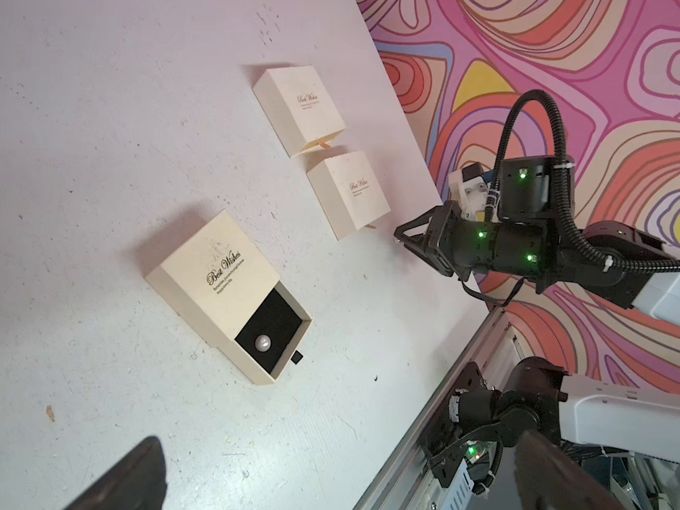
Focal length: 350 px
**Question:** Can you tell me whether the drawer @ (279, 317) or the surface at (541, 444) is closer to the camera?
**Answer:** The surface at (541, 444) is nearer the lens.

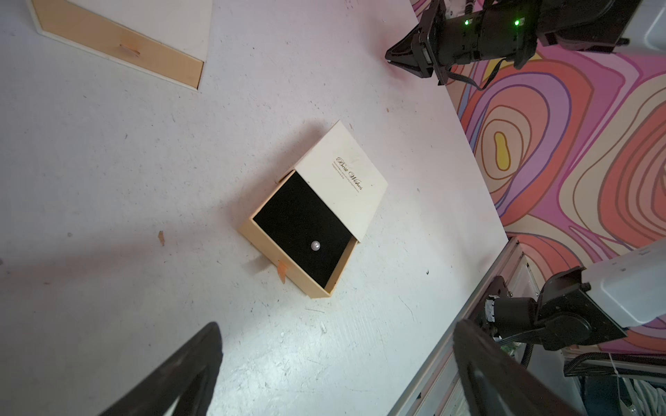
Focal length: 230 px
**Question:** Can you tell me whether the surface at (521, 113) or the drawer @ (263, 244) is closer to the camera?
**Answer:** The drawer @ (263, 244) is nearer the lens.

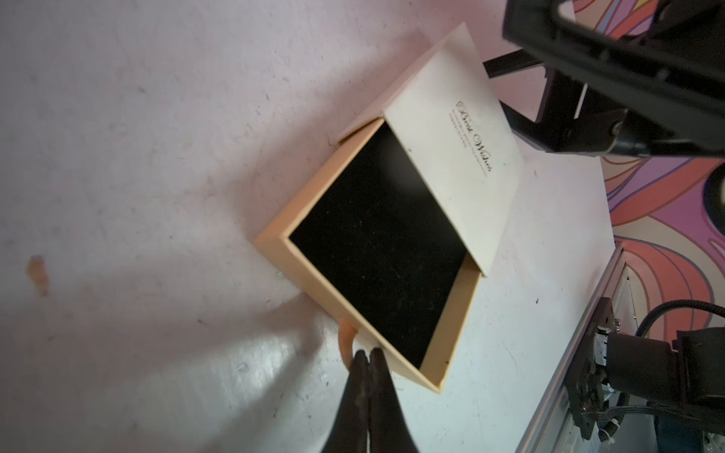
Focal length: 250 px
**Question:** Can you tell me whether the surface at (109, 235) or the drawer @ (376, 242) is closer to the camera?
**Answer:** The surface at (109, 235) is nearer the lens.

